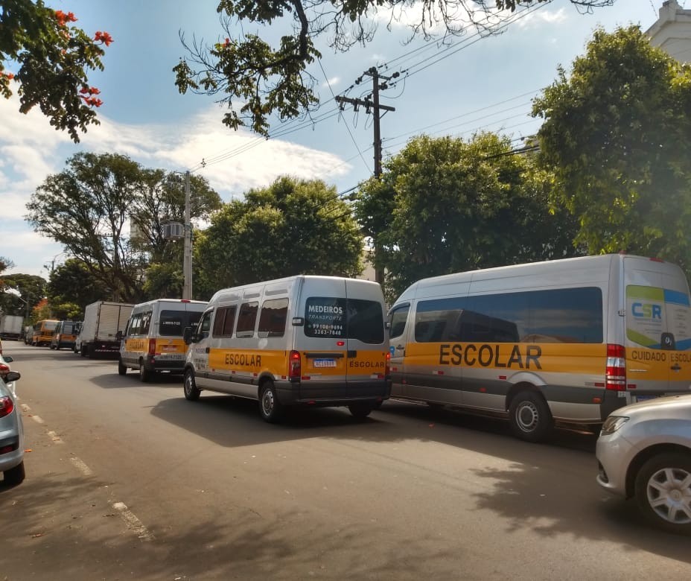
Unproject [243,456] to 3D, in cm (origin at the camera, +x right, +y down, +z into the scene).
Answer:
(-126, 205, 723)

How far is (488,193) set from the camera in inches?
591

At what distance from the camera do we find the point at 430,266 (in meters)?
16.4

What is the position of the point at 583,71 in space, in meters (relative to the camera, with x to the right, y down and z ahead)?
(3.55, -3.26, 8.71)

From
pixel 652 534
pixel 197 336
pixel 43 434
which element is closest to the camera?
pixel 652 534

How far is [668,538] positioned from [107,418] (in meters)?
8.95

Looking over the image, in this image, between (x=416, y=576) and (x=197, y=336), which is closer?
(x=416, y=576)

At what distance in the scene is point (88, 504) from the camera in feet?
17.4

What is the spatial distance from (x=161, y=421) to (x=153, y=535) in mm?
5696

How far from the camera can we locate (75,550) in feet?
13.8

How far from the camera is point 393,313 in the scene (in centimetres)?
1173

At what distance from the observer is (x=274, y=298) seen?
10.1 meters

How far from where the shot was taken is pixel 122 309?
1237 inches

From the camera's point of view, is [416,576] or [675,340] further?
[675,340]

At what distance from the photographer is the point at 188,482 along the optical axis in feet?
19.7

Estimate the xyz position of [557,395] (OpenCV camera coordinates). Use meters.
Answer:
(2.93, 1.45, 8.06)

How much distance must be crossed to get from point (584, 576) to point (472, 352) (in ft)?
19.4

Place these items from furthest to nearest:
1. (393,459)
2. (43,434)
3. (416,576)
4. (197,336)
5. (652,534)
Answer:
(197,336)
(43,434)
(393,459)
(652,534)
(416,576)

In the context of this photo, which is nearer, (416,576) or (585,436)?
(416,576)

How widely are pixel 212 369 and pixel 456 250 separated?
7169 mm

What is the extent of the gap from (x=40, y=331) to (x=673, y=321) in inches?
2284

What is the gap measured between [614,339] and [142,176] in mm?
35753

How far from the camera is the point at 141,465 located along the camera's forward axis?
676cm
